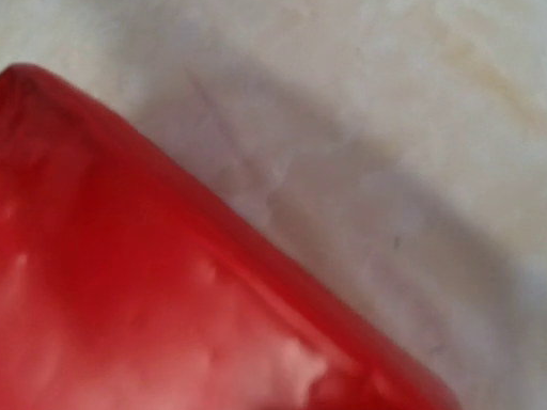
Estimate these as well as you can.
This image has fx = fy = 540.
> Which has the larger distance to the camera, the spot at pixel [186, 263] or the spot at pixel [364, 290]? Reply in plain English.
The spot at pixel [364, 290], by depth.
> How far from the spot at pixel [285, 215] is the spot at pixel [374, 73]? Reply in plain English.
Estimated: 6.1 centimetres.
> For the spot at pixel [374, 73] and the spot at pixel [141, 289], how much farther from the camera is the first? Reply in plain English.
Looks like 6.9 centimetres.
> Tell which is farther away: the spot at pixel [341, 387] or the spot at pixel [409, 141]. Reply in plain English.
That's the spot at pixel [409, 141].
